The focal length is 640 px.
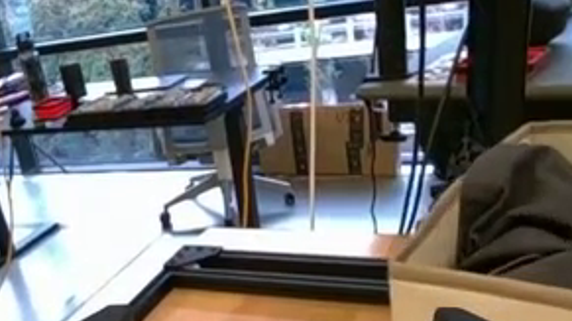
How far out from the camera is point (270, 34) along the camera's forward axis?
370.0cm

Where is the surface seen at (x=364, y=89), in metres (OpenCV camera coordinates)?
(0.129, -0.118, 1.129)

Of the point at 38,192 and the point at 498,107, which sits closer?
the point at 498,107

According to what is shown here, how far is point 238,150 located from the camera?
104.50 inches

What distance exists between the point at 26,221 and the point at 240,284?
3.345 m

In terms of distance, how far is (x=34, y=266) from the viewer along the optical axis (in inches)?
123.47

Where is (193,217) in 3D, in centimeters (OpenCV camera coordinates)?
(-51.8, 31.7, 347.8)

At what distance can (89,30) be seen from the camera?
13.089 ft

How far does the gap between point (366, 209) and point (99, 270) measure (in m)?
1.374

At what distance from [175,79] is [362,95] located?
1.756 meters

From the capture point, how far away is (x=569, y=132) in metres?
0.542

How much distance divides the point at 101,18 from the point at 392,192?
2059 mm

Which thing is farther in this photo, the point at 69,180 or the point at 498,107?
the point at 69,180

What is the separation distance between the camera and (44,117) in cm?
243.1

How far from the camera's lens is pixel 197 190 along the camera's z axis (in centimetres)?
355.8

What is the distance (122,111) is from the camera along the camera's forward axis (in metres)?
2.284

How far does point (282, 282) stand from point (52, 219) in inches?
129.63

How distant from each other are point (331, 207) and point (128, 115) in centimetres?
141.6

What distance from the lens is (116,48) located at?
3980 mm

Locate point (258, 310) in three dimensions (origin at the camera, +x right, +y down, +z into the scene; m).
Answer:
(-0.034, 0.176, 0.738)
